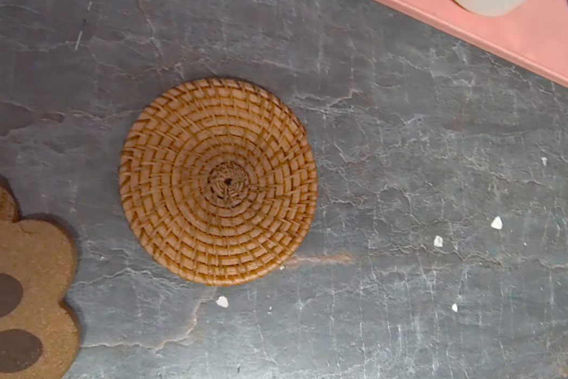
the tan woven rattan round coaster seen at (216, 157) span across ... 106 millimetres
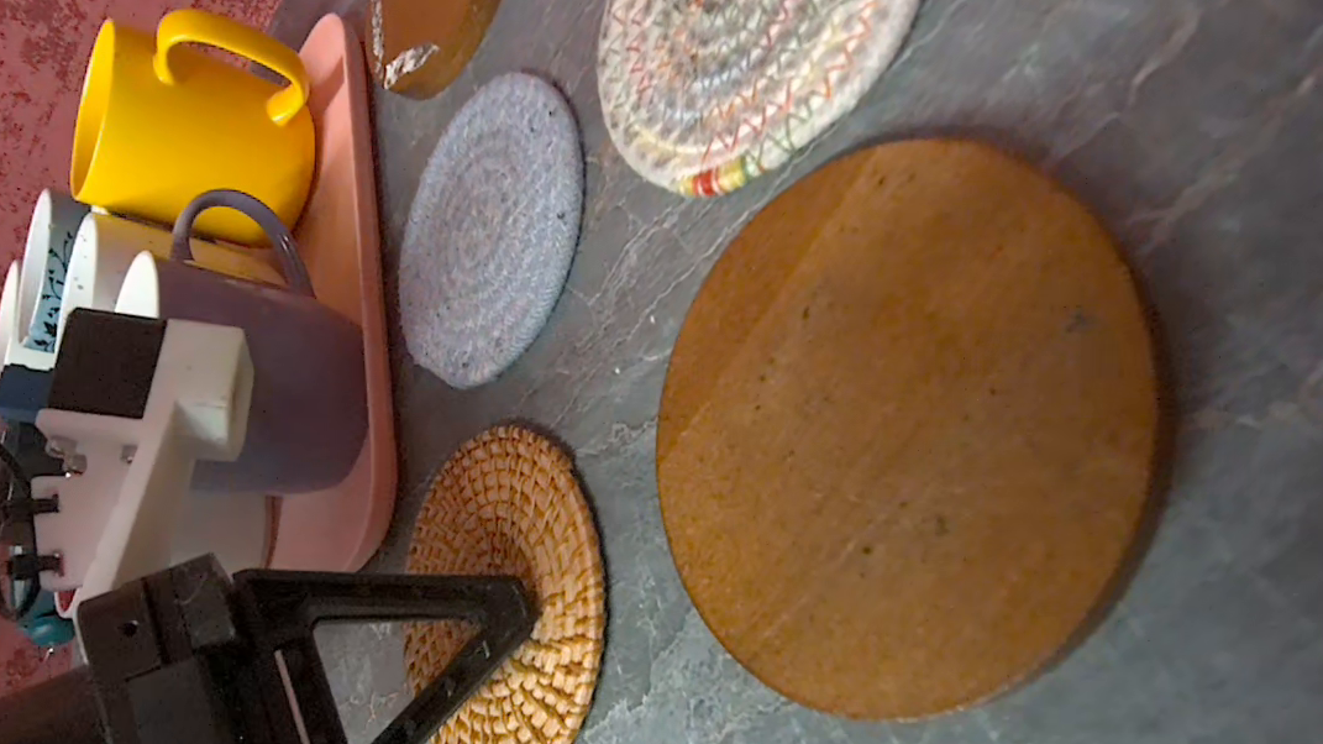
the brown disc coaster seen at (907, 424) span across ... 108 millimetres
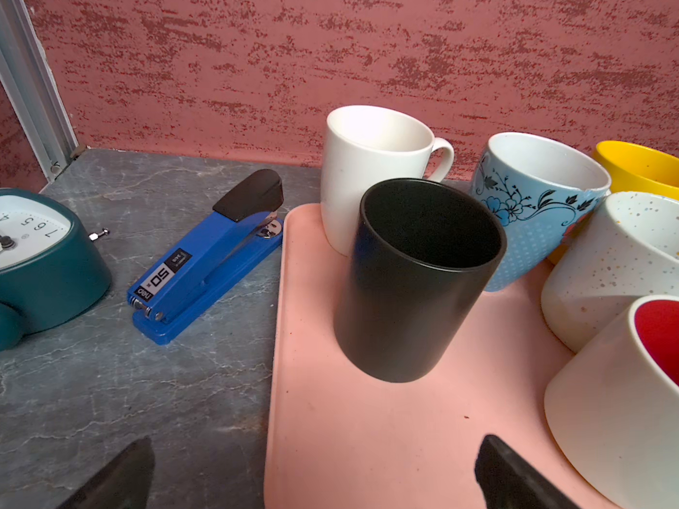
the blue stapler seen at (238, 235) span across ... 52 millimetres
